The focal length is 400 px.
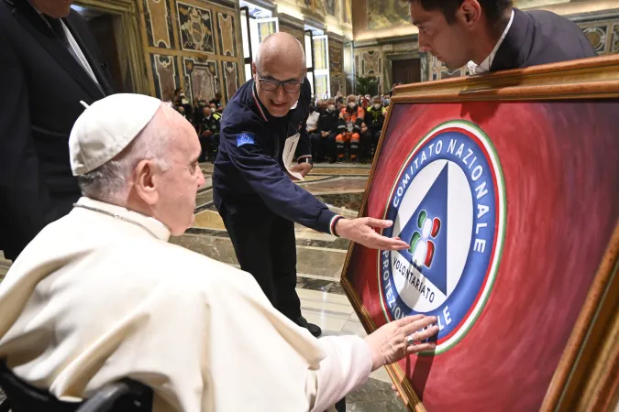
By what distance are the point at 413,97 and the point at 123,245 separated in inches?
39.6

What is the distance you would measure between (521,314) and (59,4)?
175 centimetres

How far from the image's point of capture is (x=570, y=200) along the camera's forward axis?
67 centimetres

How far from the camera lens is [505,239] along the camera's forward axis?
2.61 ft

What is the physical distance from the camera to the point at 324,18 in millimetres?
19078

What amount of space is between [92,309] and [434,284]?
75 cm

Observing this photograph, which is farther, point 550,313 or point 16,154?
point 16,154

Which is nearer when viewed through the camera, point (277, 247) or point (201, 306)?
point (201, 306)

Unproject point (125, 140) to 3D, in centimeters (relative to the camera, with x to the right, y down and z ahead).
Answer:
(-41, -15, 90)

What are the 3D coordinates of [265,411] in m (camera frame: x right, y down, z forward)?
(-0.09, 0.41, 0.80)

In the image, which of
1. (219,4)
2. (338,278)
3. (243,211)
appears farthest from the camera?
(219,4)

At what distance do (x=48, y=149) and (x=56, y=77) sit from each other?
10.6 inches

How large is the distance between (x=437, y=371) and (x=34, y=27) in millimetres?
1719

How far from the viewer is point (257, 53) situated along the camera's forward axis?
1.68 m

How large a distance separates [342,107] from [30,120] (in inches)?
371

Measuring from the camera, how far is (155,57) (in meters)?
9.84

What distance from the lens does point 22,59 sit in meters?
1.41

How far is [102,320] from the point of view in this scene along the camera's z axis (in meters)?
0.74

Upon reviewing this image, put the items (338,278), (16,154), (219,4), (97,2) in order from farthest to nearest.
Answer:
1. (219,4)
2. (97,2)
3. (338,278)
4. (16,154)

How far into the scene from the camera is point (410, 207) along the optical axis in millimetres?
1204

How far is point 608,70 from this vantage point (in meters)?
0.64

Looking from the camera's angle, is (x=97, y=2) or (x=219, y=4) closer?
(x=97, y=2)

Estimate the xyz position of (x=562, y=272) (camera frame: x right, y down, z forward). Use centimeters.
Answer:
(41, 11, 65)
